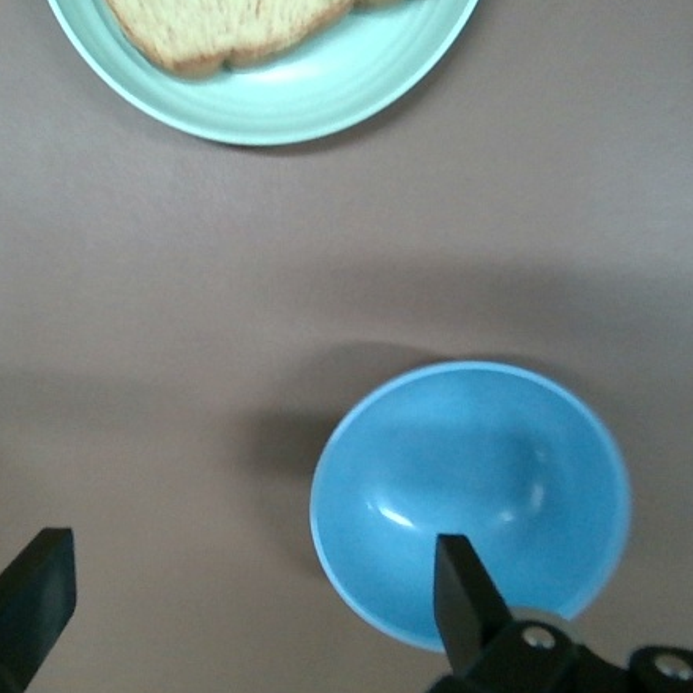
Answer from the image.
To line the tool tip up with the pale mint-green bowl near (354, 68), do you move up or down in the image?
Up
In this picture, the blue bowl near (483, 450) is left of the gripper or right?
Right
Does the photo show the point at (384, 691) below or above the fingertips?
Below
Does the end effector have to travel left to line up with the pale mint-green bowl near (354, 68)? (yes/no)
No
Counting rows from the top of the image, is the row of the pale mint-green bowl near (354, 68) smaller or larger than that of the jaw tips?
Smaller
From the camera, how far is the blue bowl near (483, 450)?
30.6 cm
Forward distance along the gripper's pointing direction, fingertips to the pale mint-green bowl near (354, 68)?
12.7 cm
